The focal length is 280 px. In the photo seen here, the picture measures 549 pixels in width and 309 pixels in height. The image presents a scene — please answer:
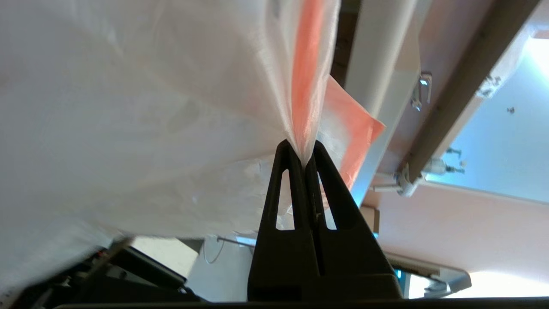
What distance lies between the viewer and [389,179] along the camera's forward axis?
4.247 ft

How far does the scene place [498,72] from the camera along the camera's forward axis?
2.519 feet

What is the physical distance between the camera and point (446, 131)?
0.95m

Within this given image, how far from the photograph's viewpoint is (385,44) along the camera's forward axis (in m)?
0.44

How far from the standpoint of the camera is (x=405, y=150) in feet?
3.82

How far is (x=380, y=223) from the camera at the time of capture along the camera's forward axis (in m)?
1.67

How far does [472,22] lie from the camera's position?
78.3 centimetres

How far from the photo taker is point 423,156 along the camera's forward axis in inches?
42.49

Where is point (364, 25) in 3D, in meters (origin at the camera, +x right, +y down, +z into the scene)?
(0.139, -0.207, 0.431)

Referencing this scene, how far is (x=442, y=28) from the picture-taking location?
0.81 metres

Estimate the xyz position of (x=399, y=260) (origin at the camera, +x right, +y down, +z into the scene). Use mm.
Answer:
(886, 728, 1972)

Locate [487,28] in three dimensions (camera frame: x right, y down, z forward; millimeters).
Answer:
(592, -362, 768)
